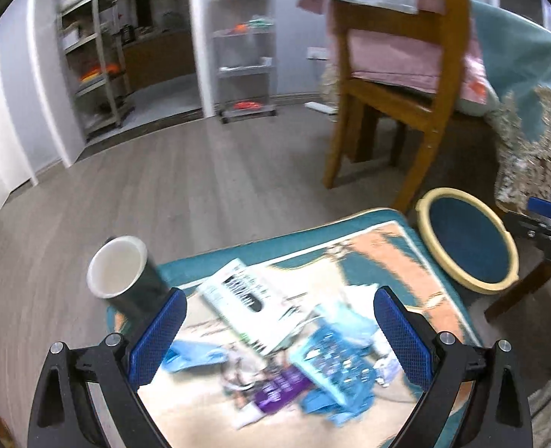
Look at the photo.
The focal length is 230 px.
**Give me the depth of the spot at pixel (441, 228). Measure in m. Reply in plain English.**
I'd say 0.475 m.

**Depth of the spot at pixel (358, 313) from the viewer, in m? Reply in plain English.**
Roughly 0.269 m.

**how far between the spot at pixel (98, 128) and the spot at pixel (148, 398)
Measure in m. Reply in plain English.**
Somewhere around 2.063 m.

**Tell me the distance from the camera to the spot at pixel (245, 222). Measure in m. Reply in plain English.**
The spot at pixel (245, 222) sits about 0.727 m away.

**Can you tell me which is farther away, the spot at pixel (98, 128) or the spot at pixel (148, 398)? Reply in plain English.**
The spot at pixel (98, 128) is farther.

**between the spot at pixel (213, 101) and the spot at pixel (86, 218) which is further from camera
Reply in plain English.**
The spot at pixel (213, 101) is the farther one.

**What's the distance between the spot at pixel (245, 222) and the spot at pixel (213, 101), in m? Reply in plain English.**
1.028 m

**What's the distance between the spot at pixel (86, 218) and the spot at pixel (358, 313), in m? Reply in plain English.**
1.065 m

